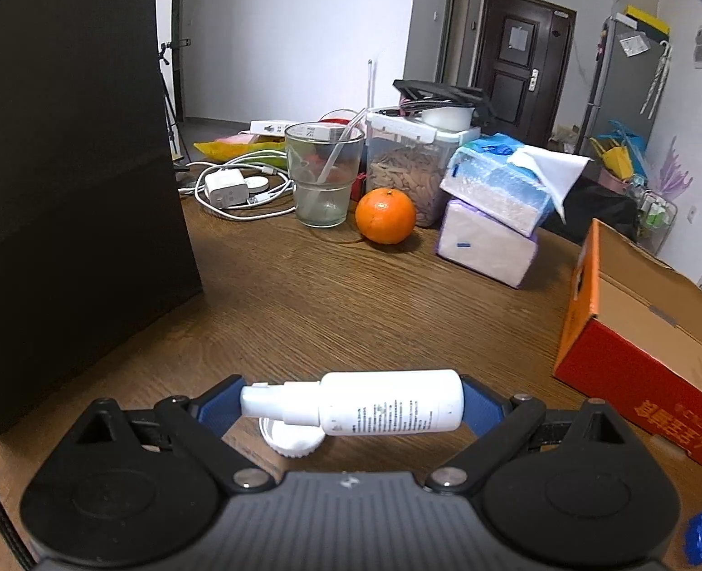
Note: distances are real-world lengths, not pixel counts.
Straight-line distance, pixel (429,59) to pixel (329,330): 303.7 cm.
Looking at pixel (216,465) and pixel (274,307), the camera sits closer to pixel (216,465).
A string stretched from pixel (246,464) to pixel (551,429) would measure 8.4 cm.
